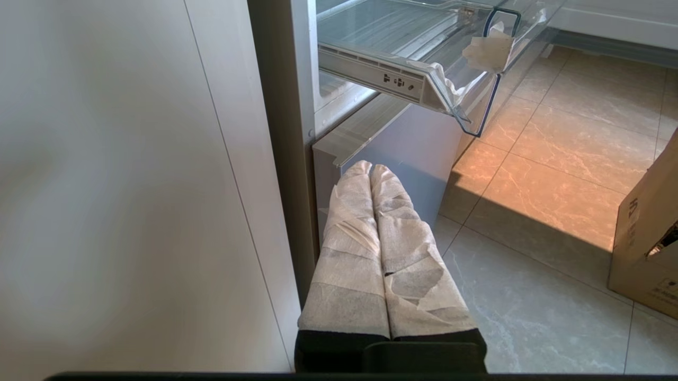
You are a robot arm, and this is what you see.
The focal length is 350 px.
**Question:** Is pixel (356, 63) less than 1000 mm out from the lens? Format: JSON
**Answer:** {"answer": true}

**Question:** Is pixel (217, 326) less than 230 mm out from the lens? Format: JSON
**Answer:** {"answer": false}

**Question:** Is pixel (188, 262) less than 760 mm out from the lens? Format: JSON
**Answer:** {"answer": true}

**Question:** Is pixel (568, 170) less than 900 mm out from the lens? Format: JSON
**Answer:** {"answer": false}

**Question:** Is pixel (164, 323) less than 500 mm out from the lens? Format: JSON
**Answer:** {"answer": true}

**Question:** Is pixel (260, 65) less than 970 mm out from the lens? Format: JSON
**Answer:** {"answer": true}

